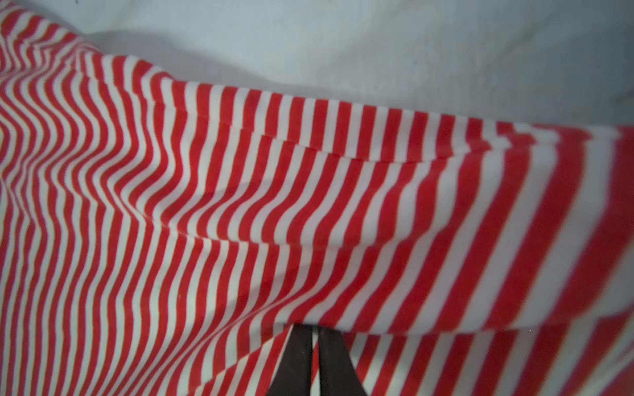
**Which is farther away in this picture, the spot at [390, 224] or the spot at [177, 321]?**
the spot at [177, 321]

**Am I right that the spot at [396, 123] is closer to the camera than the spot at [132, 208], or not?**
yes

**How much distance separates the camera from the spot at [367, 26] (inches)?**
3.5in

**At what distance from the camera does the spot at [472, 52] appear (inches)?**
3.3in

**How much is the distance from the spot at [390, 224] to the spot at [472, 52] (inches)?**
2.7in

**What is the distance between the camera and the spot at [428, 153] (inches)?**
3.5in

